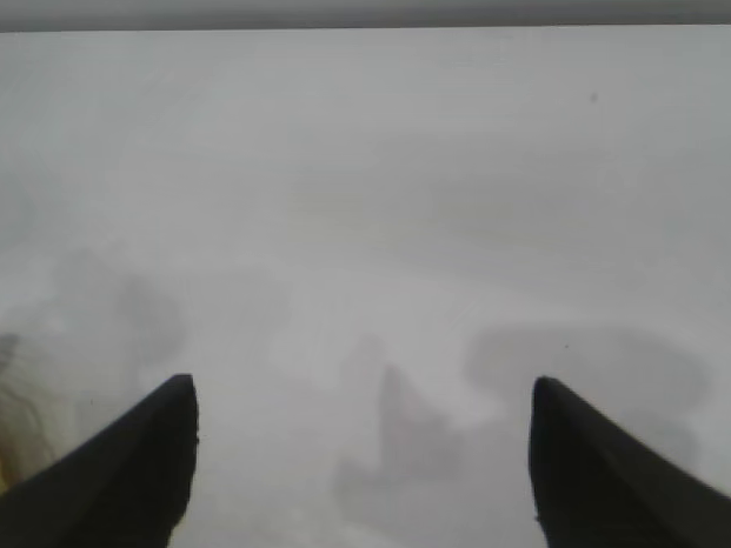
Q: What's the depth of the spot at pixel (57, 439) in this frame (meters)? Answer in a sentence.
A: It's roughly 0.350 m from the lens.
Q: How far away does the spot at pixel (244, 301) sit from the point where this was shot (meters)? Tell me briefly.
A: About 0.339 m from the camera.
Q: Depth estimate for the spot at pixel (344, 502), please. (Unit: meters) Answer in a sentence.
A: The spot at pixel (344, 502) sits about 0.287 m away.
